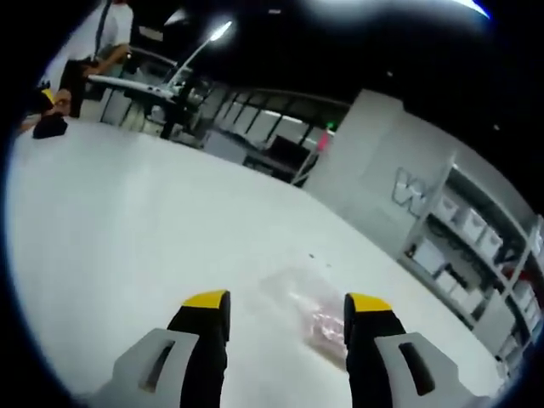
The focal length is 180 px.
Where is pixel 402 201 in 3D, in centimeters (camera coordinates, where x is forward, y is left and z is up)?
(206.9, -162.3, 13.3)

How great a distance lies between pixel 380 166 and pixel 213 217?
2.62 m

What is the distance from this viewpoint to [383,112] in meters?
2.13

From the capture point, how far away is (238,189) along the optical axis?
0.41 meters

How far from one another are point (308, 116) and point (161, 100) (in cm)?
396.0

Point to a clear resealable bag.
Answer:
(313, 321)

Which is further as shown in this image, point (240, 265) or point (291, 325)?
point (240, 265)

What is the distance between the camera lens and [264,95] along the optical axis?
4.52m

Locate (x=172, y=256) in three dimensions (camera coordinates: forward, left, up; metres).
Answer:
(0.137, 0.100, -0.041)

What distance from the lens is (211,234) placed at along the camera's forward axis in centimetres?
20.2

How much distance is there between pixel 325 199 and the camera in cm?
259.5

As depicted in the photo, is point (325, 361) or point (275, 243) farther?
point (275, 243)

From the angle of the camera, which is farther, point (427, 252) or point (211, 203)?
point (427, 252)

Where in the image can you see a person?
(93, 51)

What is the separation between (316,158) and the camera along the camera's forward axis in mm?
2708

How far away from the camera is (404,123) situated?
2.08 metres

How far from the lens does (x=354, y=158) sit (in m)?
2.38

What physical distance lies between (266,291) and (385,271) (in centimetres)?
44.8

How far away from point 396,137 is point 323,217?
95.66 inches

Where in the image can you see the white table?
(127,221)
